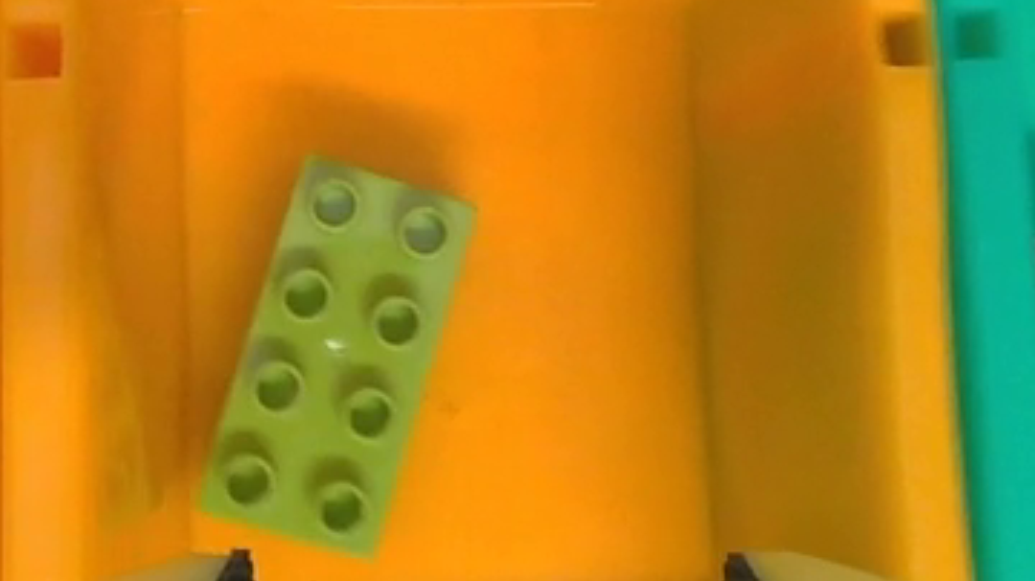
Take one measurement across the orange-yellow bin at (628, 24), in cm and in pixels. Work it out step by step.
Physical size ≈ 11.8 cm
Opposite edges: (4, 330), (944, 330)
Apparent size = 944 - 4 = 940 px
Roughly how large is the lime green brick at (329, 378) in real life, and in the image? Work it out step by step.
Physical size ≈ 6.2 cm
Opposite edges: (283, 534), (389, 179)
Apparent size = √((389 - 283)² + (534 - 179)²) = 370 px
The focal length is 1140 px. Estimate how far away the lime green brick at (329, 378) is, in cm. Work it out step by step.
Distance from the camera = focal length · physical size / apparent size = 1140 · 6.2 / 370 = 19.1 cm
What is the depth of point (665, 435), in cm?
21.6
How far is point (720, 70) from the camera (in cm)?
19.9
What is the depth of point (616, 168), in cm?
22.0
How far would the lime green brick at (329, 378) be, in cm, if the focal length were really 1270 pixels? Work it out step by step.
Distance from the camera = focal length · physical size / apparent size = 1270 · 6.2 / 370 = 21.3 cm
